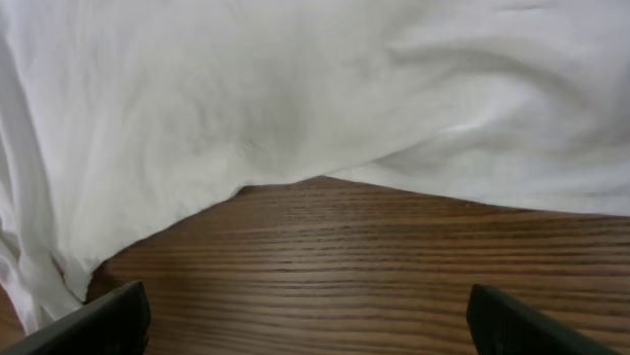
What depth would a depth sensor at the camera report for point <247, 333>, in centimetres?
24.3 cm.
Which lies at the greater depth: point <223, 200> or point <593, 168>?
Point <223, 200>.
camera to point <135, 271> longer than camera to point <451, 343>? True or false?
True.
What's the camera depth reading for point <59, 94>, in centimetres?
23.0 cm.
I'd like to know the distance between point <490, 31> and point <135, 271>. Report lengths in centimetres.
29.3 cm.
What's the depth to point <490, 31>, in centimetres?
12.2 cm.
